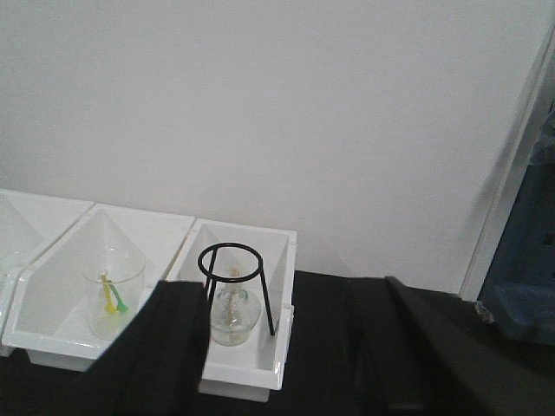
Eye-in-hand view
Q: The point at <379, 191> is less than 10 inches from camera, true?
A: No
Q: what is distance of the point at <484, 226> to the camera
[inches]
A: 27.0 inches
Q: Estimate the distance between the camera and the point at <268, 117>. [inches]
A: 25.6 inches
Q: What depth does the camera see the point at <357, 164> at? [inches]
A: 26.3 inches
Q: From the camera, how far is the point at <240, 169>? [inches]
A: 27.2 inches
Q: Are the camera and the point at <186, 262> separated by more than 10 inches?
A: Yes
Q: please estimate depth for the point at <86, 221>
[inches]
A: 24.8 inches
Q: I need the actual distance from the point at <268, 117> to the point at <357, 164>, not the on-screen one. [inches]
A: 6.2 inches
